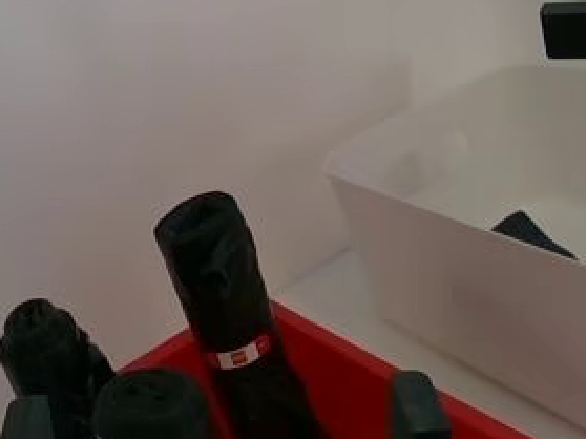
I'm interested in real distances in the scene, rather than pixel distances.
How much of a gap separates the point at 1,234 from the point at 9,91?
0.089 m

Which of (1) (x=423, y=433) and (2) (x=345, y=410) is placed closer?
(1) (x=423, y=433)

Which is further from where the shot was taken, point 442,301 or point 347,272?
point 347,272

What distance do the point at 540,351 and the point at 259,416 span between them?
147 mm

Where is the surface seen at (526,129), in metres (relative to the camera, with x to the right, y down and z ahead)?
(0.168, -0.067, 0.626)

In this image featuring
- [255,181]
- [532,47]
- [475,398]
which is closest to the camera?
[475,398]

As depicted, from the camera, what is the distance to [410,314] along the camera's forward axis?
540mm

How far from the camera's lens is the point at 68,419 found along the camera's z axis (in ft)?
1.184

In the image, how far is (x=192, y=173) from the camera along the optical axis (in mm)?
572

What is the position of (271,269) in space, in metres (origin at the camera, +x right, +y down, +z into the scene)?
(-0.017, 0.037, 0.633)

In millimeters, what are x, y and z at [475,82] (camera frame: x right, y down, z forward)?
(131, -100, 615)

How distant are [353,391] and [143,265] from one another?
190mm

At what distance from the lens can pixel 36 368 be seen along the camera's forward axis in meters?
0.348

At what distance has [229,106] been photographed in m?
0.576

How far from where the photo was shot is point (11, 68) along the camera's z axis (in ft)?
1.572

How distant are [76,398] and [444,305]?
9.06 inches

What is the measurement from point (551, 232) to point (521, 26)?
0.207 metres

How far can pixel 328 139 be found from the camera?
63.5 cm

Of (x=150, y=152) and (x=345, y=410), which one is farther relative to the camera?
(x=150, y=152)

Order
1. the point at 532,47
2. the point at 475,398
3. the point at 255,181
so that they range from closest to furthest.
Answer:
the point at 475,398 → the point at 255,181 → the point at 532,47

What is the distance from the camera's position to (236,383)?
1.405 feet

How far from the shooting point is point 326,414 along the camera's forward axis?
0.470 meters

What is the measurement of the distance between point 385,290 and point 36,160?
0.237 m
